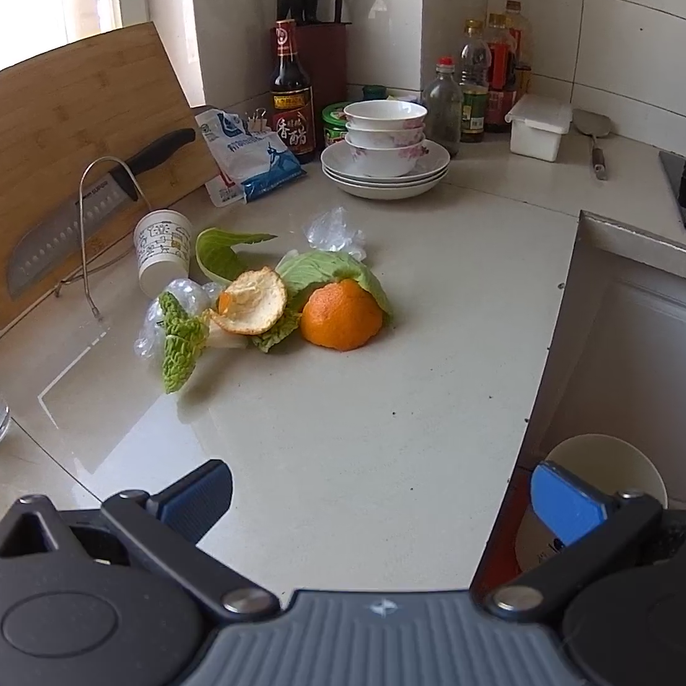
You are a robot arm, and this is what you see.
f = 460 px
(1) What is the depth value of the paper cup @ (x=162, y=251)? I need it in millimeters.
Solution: Approximately 422 mm.
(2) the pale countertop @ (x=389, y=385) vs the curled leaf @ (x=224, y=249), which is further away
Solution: The curled leaf.
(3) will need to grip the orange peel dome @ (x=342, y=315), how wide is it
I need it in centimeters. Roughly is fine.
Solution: Approximately 6 cm.
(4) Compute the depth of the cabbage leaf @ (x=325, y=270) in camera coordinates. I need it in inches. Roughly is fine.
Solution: Approximately 16 in.
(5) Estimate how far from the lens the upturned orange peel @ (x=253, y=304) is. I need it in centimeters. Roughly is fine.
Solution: Approximately 39 cm.
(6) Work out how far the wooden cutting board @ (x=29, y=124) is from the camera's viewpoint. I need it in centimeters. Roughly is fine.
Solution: Approximately 33 cm.
